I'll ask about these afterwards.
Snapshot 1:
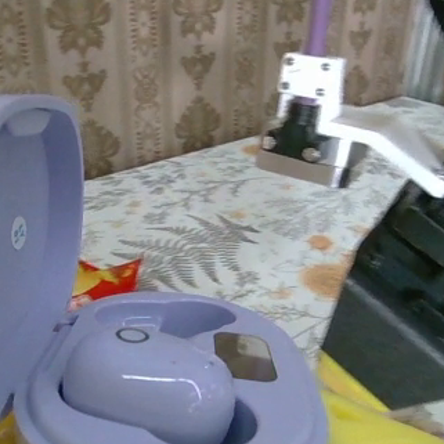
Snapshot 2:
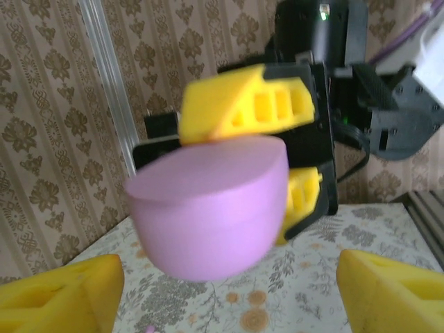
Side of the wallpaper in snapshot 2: left.
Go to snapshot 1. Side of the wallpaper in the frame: left.
